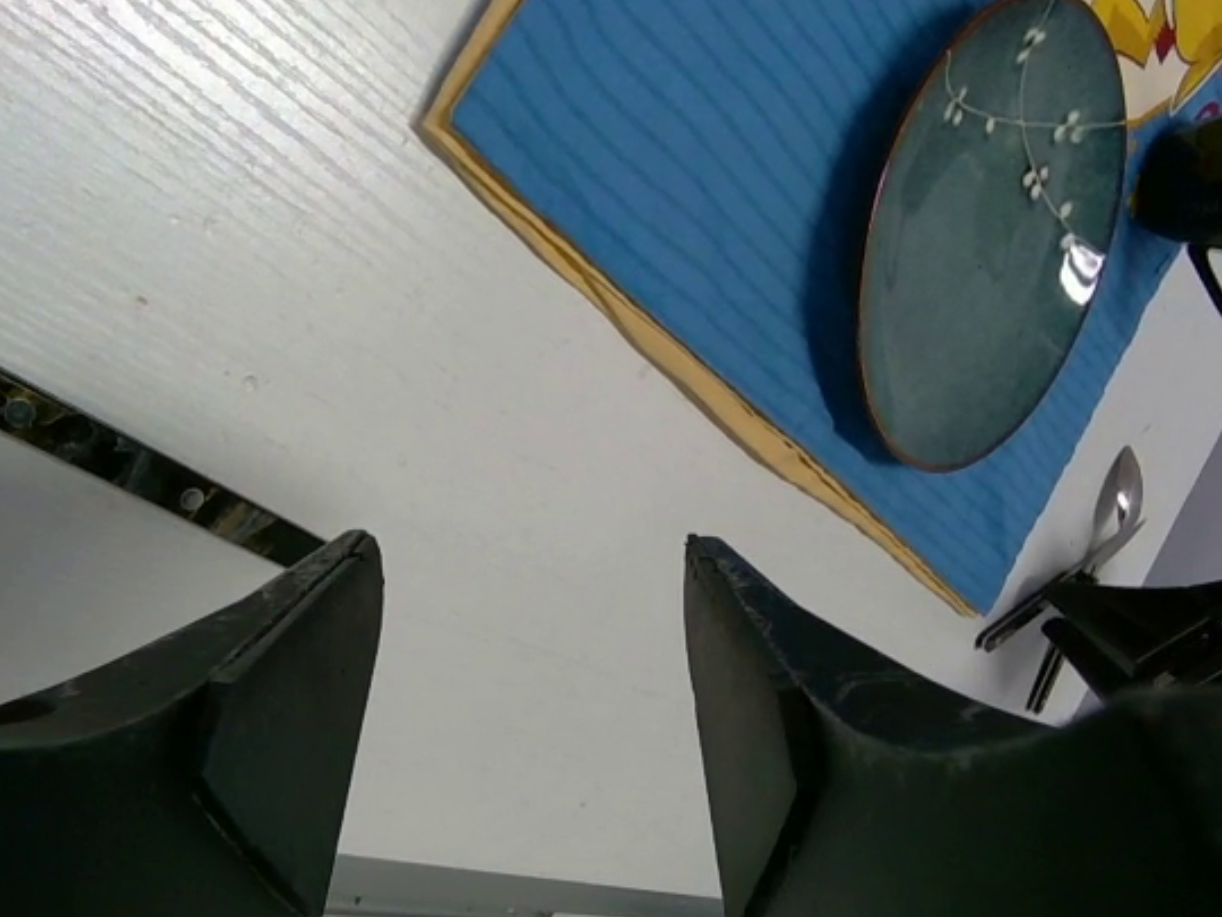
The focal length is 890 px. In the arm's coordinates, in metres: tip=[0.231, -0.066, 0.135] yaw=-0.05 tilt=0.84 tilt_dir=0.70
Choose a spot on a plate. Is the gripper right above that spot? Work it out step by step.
Plate: pixel (999, 198)
Spot straight below the gripper: (255, 391)
Offset right in the image ≈ 0.351 m
Offset up in the image ≈ 0.037 m
Image right, in the arm's axes = (cos(yaw), sin(yaw)) = (cos(-0.05), sin(-0.05)) = (0.999, -0.050)
Image up, in the arm's axes = (-sin(yaw), cos(yaw)) = (0.050, 0.999)
Move = offset right × image right + offset up × image up = 0.351 × (0.999, -0.050) + 0.037 × (0.050, 0.999) = (0.352, 0.019) m
New position = tip + move = (0.231, -0.066) + (0.352, 0.019) = (0.583, -0.047) m
Distance to move = √(0.352² + 0.019²) = 0.353 m
Lined up (within 0.02 m)? 0.353 ≥ 0.02, so no
